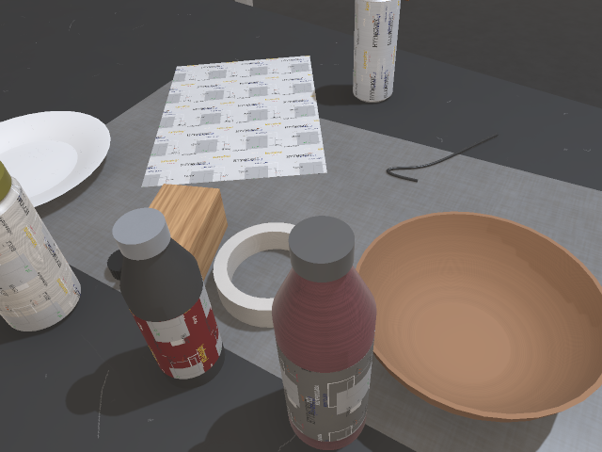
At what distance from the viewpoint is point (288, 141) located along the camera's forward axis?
1.895 feet

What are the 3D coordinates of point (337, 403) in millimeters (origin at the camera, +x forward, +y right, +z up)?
(270, 21, -101)

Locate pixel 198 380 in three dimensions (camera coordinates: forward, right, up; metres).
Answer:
(0.350, -0.076, -0.115)

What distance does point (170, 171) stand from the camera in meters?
0.548

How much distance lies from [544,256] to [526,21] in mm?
2474

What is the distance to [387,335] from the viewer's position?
360 mm

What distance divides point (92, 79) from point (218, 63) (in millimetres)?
197

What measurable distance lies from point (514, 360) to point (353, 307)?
192mm

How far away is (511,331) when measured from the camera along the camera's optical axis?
1.213 ft

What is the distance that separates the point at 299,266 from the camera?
0.694 ft

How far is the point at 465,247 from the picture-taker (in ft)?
1.304

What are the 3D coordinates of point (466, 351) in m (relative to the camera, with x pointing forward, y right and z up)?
(0.361, 0.125, -0.095)

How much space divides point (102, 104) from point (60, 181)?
0.180 metres

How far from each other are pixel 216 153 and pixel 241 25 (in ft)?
1.262

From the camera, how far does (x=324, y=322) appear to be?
0.226 metres

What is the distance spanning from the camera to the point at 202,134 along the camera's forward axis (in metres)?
0.600

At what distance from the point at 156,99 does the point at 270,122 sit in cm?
18.4

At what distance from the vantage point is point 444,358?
35.8 centimetres
